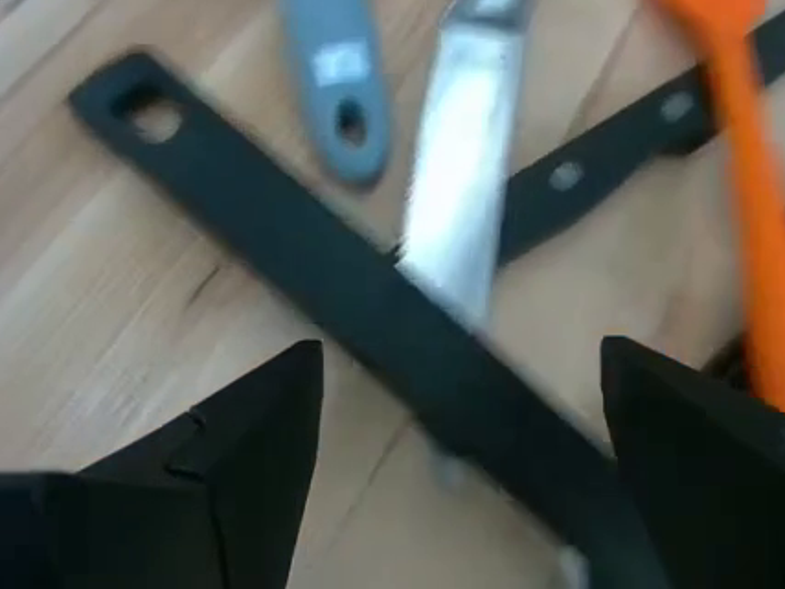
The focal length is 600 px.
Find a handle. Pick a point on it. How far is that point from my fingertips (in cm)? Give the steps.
Where the fingertips would meet: pixel (471, 368), depth ≈ 11.0 cm
Handle: pixel (335, 61), depth ≈ 14.2 cm
Ahead = object depth - fingertip depth = 14.2 - 11.0 = 3.2 cm
Right of the fingertips ≈ -2.9 cm
Down from the fingertips ≈ -6.7 cm
Distance = √(ahead² + right² + down²) = √(3.2² + (-2.9)² + (-6.7)²) = 8.0 cm
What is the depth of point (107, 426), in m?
0.12
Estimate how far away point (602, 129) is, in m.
0.15
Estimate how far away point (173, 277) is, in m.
0.13
